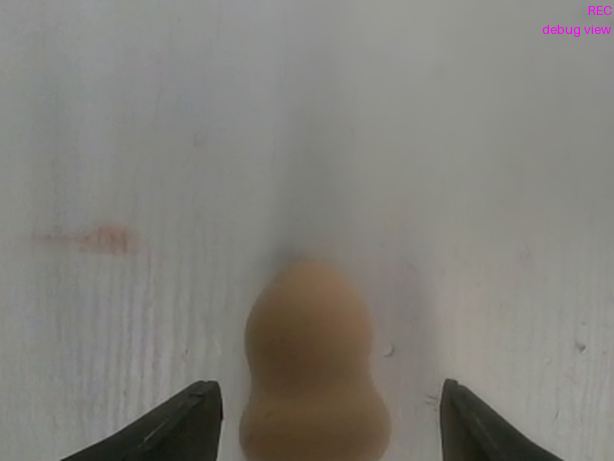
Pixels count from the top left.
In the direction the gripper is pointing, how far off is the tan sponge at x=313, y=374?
1.0 cm
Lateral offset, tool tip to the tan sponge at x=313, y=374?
0.4 cm to the left
